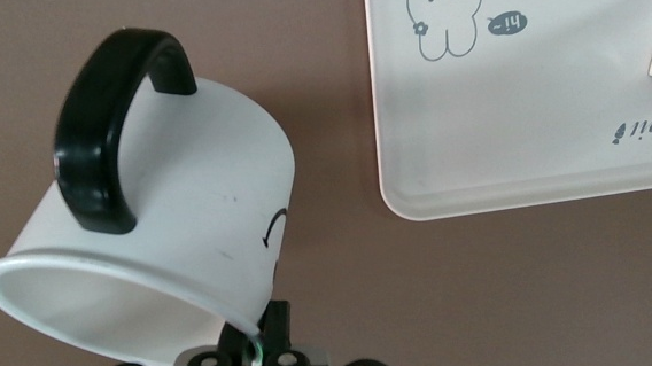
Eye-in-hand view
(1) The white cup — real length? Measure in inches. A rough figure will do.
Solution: 4
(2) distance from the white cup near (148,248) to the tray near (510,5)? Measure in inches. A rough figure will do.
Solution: 12
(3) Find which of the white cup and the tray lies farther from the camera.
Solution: tray
